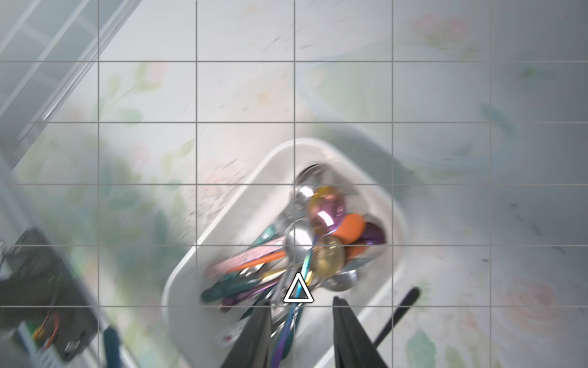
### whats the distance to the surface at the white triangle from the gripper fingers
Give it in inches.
5.7 inches

